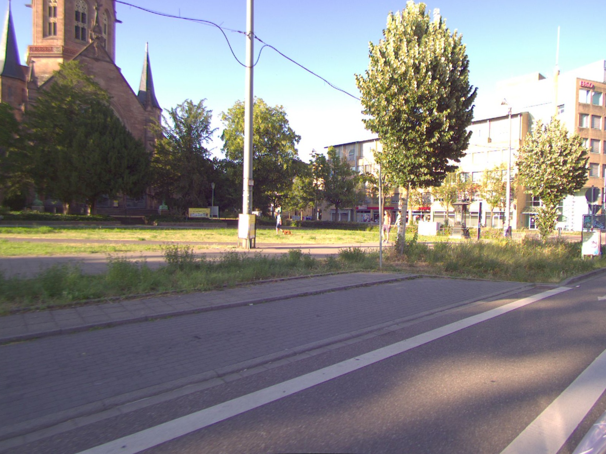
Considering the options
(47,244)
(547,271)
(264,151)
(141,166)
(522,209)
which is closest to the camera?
(547,271)

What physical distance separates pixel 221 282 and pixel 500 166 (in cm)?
6573

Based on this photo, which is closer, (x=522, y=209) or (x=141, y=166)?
(x=141, y=166)

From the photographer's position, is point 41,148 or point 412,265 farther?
point 41,148

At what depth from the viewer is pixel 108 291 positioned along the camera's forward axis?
21.3 feet

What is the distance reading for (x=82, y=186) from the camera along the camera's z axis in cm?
3426

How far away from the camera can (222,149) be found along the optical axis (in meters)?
39.6

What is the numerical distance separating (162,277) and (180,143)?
41.4m

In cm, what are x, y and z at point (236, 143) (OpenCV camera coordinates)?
(-721, -871, 4122)

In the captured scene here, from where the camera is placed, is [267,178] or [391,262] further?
[267,178]

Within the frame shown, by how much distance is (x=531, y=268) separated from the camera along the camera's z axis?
11.1 meters

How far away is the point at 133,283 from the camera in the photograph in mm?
6992

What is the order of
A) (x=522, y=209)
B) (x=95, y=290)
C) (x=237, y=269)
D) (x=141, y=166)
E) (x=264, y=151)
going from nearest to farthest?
1. (x=95, y=290)
2. (x=237, y=269)
3. (x=141, y=166)
4. (x=264, y=151)
5. (x=522, y=209)

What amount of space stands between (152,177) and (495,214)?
57841 mm

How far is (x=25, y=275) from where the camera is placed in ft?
22.9

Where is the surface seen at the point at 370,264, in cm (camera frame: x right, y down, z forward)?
(188, 99, 1033)

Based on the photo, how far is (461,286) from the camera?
27.9 ft

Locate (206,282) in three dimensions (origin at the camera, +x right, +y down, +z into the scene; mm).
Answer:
(-1872, 1034, 7391)

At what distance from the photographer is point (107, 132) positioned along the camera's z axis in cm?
3616

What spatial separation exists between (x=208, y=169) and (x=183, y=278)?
40577 millimetres

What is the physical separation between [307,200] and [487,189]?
31.5m

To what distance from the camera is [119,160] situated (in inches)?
1415

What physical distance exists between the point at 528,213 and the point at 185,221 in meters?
59.0
